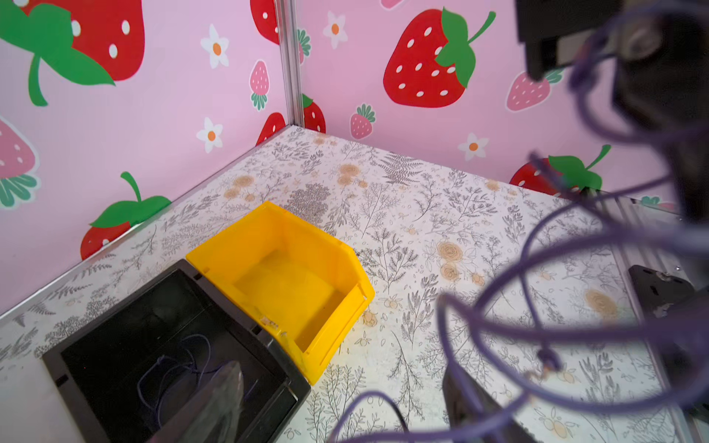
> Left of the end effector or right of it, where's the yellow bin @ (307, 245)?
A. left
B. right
A
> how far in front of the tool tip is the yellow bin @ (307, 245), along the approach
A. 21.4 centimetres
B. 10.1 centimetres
A
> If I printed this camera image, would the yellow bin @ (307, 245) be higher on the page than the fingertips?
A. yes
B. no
A
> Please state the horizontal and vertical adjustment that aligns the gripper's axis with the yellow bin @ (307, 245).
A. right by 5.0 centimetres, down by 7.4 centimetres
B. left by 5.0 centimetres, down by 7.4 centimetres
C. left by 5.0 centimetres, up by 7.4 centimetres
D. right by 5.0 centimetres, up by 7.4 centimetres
B
